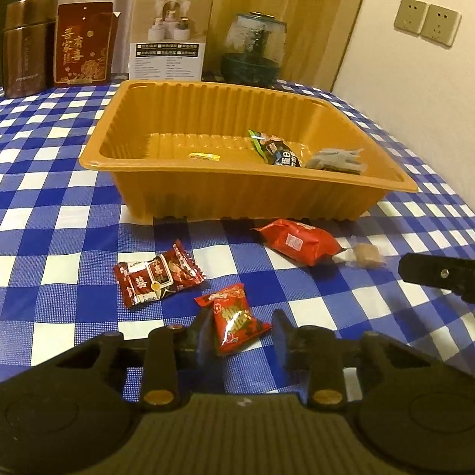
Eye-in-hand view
Operator: From the camera's viewpoint, on which side of the small red candy located at column 303, row 243 is the small red packet located at column 172, row 271 not located: right or left?
Robot: Right
Operator: Would the left-right distance between the small red candy located at column 303, row 243 and the small red packet located at column 172, row 271 start shrinking if the small red candy located at column 303, row 243 rolled toward the left of the picture?
Robot: Yes
